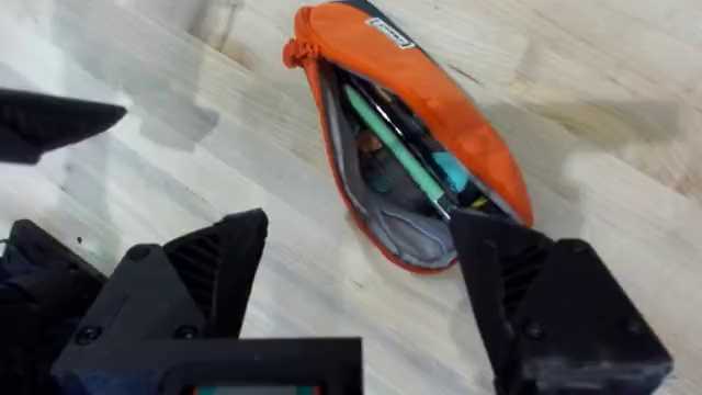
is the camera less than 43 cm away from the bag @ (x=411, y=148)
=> yes
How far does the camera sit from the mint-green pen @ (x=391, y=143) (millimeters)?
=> Close to 313 mm.
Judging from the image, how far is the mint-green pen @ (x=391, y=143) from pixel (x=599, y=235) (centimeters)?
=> Best guess: 18 cm.
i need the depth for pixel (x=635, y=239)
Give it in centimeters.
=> Somewhere near 32 cm.
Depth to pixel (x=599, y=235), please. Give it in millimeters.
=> Roughly 322 mm.
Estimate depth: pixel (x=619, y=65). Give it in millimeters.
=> Roughly 302 mm from the viewpoint.
